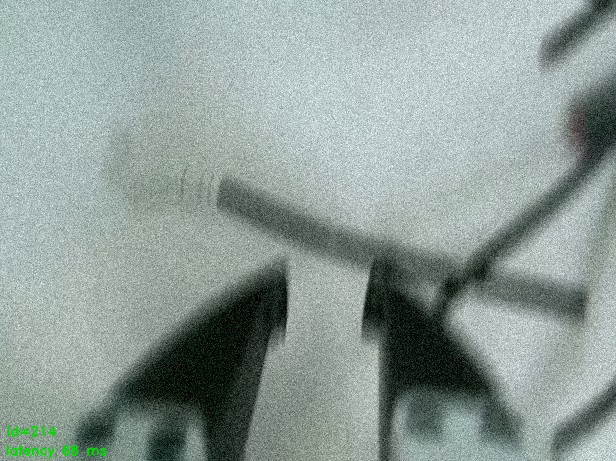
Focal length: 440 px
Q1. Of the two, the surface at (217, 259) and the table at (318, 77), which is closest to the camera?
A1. The table at (318, 77).

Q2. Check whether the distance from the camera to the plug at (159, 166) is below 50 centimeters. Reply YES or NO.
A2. YES.

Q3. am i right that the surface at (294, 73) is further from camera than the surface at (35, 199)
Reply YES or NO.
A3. NO.

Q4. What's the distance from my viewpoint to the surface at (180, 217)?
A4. 19.6 centimeters.

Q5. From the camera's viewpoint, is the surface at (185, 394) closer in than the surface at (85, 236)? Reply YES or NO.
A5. YES.

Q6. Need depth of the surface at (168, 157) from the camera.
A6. 19.3 centimeters.

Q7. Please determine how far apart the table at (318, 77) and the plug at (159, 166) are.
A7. 8.1 centimeters.

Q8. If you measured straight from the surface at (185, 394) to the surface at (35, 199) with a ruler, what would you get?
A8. 18.3 centimeters.

